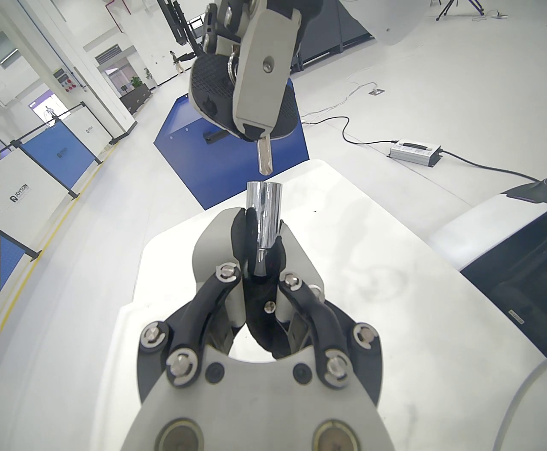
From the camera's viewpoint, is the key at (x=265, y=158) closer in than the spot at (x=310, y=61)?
Yes

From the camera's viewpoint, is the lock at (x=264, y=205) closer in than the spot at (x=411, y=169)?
Yes

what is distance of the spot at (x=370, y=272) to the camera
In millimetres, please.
332 mm

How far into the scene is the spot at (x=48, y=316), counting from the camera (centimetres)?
157.9 cm

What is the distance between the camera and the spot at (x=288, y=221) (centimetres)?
47.9 cm

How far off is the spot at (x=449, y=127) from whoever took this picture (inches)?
53.9 in

